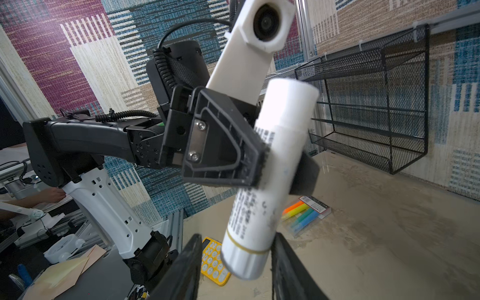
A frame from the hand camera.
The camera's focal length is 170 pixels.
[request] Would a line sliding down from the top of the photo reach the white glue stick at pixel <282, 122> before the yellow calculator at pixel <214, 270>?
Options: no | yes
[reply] yes
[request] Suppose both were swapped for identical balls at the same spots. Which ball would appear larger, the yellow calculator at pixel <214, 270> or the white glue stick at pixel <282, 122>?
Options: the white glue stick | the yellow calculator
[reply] the white glue stick
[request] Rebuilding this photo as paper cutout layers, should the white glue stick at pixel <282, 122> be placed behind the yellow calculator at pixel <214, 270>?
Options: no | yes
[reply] no
